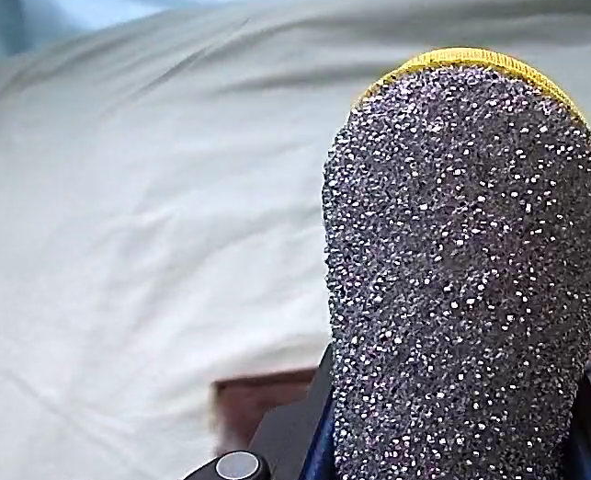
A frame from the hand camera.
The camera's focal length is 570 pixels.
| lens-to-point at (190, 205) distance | 58.5 centimeters |
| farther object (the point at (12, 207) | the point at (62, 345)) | the point at (12, 207) |
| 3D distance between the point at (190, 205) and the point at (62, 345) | 19.5 centimeters |
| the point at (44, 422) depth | 46.6 centimeters |
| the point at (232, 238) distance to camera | 54.7 centimeters |
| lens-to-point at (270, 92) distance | 65.8 centimeters |
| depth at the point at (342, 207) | 9.4 centimeters |
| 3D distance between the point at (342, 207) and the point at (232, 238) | 45.8 centimeters |
